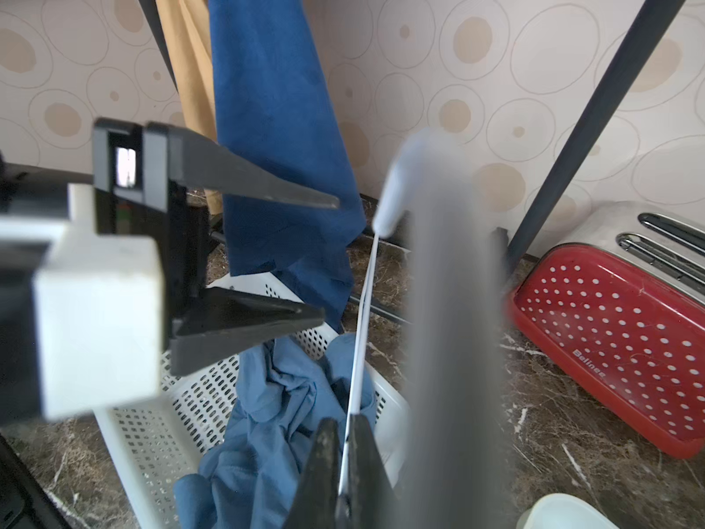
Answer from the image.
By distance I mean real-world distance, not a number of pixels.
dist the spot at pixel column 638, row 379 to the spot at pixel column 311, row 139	0.483 meters
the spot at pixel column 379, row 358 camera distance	0.492 meters
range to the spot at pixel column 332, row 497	0.064 meters
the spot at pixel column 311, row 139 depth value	0.207 meters
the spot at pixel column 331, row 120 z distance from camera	0.204 meters
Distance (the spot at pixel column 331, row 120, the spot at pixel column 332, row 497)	0.199 meters
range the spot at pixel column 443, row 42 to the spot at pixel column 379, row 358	0.493 meters
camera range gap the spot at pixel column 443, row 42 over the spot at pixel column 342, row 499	0.402 meters
